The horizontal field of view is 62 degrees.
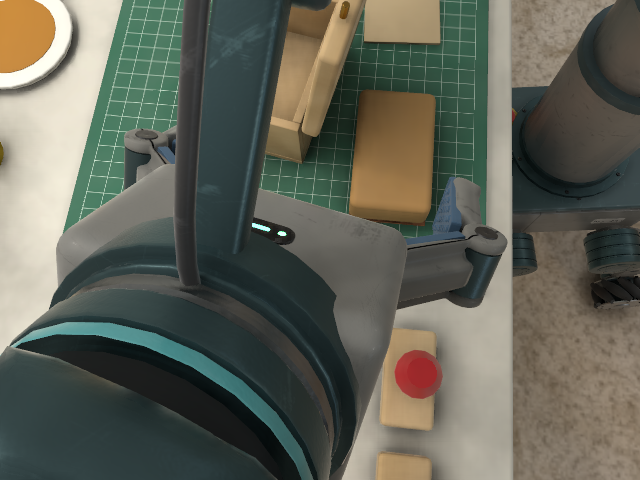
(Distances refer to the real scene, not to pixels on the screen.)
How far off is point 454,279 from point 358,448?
0.204 metres

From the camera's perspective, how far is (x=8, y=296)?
0.371 m

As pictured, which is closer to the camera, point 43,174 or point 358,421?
point 358,421

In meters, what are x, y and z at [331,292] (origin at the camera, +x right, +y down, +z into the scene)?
(0.002, 0.010, 0.105)

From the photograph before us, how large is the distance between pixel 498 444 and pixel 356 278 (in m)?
0.272

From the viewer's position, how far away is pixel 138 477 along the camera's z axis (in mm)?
60

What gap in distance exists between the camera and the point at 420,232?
1.224 feet

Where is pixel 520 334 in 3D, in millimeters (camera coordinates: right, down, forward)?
(452, 213, 1198)

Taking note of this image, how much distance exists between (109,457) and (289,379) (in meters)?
0.032

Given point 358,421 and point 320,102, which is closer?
point 358,421

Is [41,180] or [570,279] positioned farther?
[570,279]

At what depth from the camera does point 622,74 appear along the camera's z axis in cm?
63.2

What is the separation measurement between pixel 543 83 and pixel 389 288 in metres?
1.457

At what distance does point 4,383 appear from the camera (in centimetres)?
6.5

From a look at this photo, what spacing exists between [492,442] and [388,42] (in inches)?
11.81

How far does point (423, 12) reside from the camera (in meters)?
0.425

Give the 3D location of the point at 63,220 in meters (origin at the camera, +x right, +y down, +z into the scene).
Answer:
(-0.187, -0.014, 0.387)

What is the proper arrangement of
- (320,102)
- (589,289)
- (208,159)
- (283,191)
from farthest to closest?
(589,289) > (283,191) > (320,102) > (208,159)

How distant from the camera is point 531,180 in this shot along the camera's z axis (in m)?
0.876

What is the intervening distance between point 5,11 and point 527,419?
3.782 ft

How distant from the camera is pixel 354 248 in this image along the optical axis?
12.4cm

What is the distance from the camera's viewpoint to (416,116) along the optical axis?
0.367 meters

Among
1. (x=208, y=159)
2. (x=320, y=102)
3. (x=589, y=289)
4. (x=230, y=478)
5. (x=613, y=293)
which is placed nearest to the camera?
(x=230, y=478)
